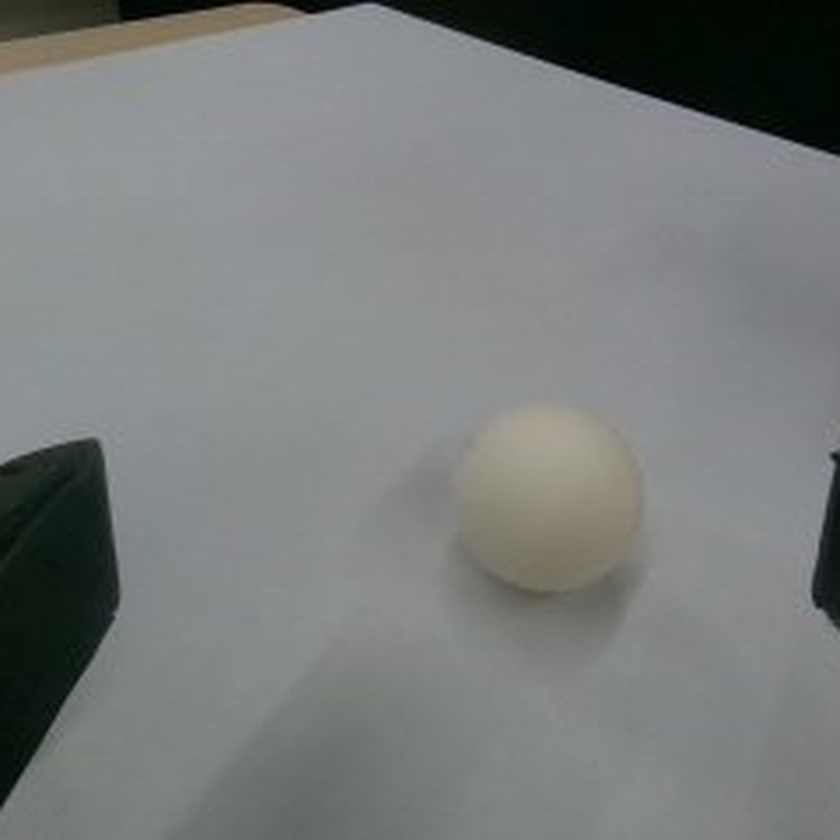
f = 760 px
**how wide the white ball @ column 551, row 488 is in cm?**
3.8 cm.

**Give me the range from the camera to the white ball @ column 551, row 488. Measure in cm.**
14.8 cm.

